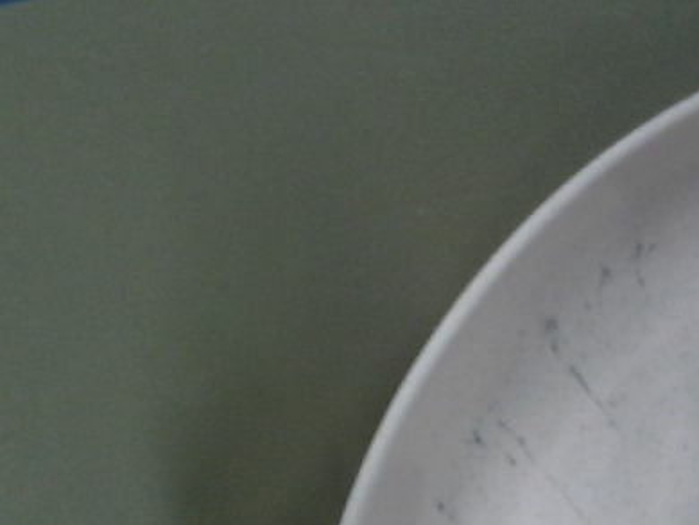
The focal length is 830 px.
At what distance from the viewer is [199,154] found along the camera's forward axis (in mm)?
151

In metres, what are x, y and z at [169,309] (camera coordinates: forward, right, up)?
(0.149, -0.032, -0.008)

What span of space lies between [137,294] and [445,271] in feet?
0.183

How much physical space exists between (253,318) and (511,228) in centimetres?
5.1

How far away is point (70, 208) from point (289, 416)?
53 mm

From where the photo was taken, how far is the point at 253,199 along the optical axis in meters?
0.152

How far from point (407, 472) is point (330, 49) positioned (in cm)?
7.6

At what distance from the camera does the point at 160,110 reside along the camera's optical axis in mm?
150

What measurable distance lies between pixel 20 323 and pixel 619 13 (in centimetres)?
12.3

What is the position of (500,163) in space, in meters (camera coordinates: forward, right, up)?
(0.156, 0.028, 0.018)

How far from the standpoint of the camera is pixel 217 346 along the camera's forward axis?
150mm

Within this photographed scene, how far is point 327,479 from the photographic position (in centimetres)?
15.1

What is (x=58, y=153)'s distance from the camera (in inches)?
5.84

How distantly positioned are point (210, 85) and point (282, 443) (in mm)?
66

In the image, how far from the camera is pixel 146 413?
14.8 centimetres

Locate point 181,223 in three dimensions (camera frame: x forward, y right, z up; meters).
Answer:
(0.150, -0.030, 0.007)

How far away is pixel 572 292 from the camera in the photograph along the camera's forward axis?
14.4 centimetres

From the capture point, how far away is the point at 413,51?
0.155 meters
